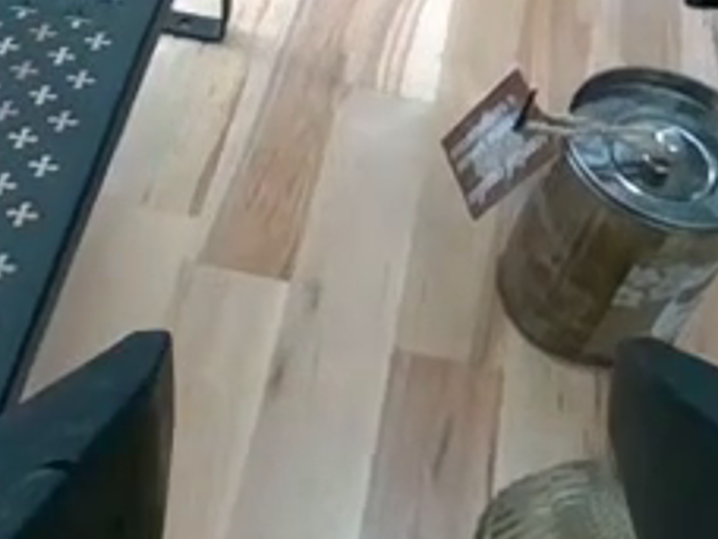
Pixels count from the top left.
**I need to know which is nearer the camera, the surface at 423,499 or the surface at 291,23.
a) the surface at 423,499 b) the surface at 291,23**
a

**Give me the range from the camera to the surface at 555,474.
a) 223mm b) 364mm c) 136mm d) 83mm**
b

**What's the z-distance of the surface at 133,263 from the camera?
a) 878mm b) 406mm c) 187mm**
b

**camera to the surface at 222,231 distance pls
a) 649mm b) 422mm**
b

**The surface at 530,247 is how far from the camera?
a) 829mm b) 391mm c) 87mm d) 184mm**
b

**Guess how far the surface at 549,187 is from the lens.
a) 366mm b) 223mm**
a

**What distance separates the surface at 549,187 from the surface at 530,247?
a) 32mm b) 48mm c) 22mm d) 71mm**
a

